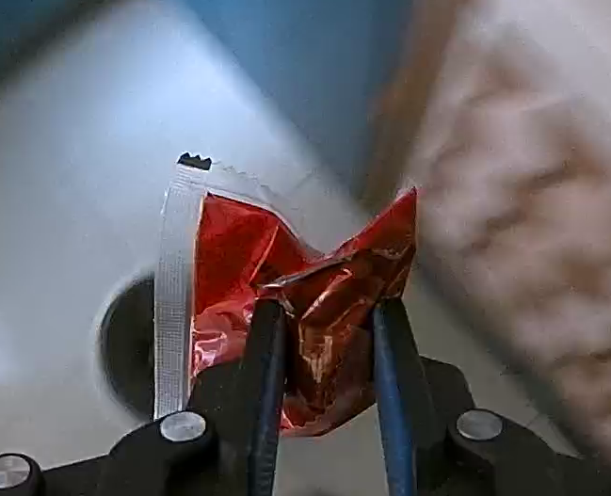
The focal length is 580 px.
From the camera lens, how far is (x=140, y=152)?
1.019 m

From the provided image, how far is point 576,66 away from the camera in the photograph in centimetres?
22.4

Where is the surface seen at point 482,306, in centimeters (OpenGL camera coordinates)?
(16.2, -5.7, -51.0)

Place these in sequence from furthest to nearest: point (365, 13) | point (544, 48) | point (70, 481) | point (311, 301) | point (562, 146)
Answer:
point (365, 13) > point (562, 146) > point (544, 48) > point (311, 301) > point (70, 481)

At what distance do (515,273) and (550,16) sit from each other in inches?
8.81

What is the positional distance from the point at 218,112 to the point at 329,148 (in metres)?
0.388

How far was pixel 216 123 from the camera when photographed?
3.370 ft

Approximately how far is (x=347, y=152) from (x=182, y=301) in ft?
1.778

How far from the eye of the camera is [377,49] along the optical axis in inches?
15.79

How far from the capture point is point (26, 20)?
3.111 ft

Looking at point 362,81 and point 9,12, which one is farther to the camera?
point 9,12

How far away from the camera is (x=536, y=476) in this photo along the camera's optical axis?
67 mm

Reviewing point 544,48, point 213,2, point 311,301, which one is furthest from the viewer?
point 213,2

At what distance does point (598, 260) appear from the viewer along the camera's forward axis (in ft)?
0.999

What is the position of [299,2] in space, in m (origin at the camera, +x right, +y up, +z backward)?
(-0.006, 0.209, -0.456)

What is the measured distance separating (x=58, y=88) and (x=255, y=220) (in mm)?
1079

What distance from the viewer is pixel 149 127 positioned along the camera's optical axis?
1028mm

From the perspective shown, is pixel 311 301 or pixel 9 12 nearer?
pixel 311 301

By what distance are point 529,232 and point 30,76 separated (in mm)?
1062

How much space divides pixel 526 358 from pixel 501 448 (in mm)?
465

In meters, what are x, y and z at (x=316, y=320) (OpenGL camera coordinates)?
(0.002, -0.016, -0.121)

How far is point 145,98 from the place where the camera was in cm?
103.9

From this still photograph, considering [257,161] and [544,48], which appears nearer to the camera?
[544,48]
